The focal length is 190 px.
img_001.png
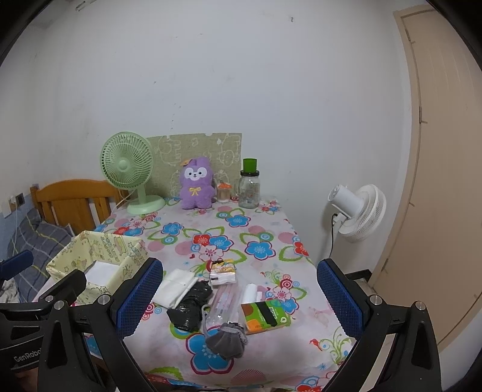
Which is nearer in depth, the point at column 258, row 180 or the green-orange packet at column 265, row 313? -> green-orange packet at column 265, row 313
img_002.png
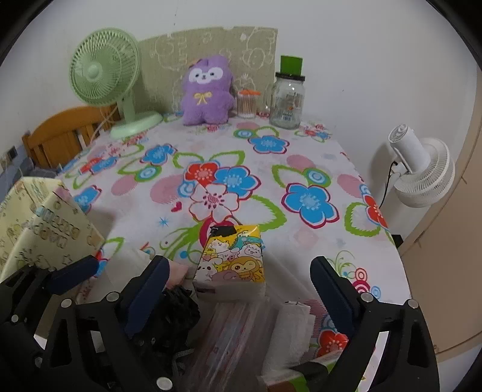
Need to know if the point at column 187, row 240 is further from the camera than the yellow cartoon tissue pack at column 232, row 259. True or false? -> true
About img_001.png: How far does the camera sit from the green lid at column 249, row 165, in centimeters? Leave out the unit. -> 66.3
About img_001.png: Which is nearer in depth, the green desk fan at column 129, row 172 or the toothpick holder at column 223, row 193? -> green desk fan
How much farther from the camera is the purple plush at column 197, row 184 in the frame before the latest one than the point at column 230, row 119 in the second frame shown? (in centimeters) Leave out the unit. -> 23.8
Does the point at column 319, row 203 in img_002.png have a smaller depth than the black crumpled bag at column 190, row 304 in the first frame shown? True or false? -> true
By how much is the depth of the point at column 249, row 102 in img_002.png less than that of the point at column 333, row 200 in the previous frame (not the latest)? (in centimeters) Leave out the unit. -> 29.6
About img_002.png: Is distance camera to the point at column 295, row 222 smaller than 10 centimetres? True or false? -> false
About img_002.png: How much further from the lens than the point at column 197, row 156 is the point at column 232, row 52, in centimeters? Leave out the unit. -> 8.2
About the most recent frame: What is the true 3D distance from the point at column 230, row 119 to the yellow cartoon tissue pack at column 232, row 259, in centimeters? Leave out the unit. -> 42.2
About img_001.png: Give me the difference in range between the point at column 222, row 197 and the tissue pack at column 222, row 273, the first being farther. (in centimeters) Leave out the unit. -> 42.6
